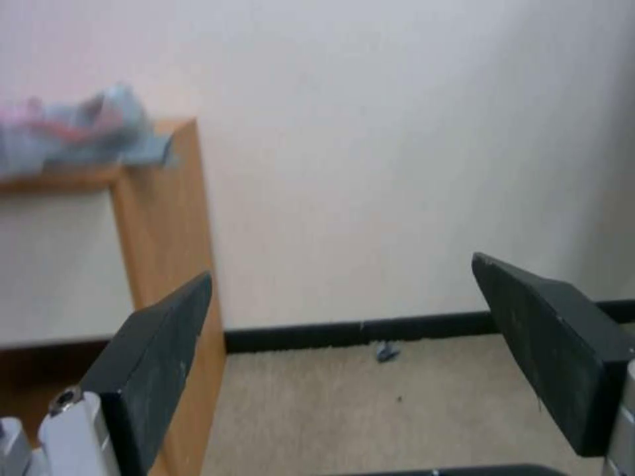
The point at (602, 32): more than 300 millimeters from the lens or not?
Yes

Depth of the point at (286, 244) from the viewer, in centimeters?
The camera is 74.4 centimeters from the point at (286, 244).

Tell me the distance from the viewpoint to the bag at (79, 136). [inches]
Its depth is about 13.5 inches.

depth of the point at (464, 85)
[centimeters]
Roughly 66.5 centimeters.

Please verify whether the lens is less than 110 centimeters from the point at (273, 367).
Yes

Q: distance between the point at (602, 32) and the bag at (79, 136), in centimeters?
~92.6 centimeters

